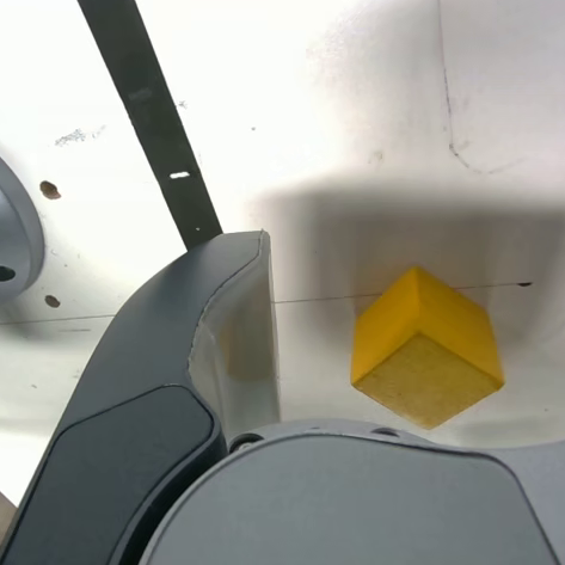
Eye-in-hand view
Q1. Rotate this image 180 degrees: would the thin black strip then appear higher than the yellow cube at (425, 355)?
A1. no

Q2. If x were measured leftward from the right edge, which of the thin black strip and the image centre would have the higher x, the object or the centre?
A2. the object

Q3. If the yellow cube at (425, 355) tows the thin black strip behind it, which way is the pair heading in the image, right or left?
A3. right

